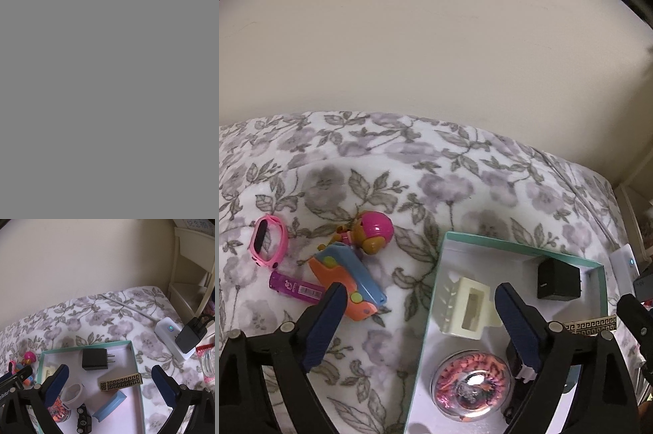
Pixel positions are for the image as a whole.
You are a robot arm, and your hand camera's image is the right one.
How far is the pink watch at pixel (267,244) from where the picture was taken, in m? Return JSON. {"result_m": 0.184}
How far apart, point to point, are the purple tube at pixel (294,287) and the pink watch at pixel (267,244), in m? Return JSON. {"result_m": 0.076}
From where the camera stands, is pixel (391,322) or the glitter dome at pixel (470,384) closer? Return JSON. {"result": "glitter dome at pixel (470,384)"}
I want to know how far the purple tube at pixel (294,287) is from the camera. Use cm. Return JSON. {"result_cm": 16.0}
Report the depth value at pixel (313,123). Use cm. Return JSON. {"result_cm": 30.5}
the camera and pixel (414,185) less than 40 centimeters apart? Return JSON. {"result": true}
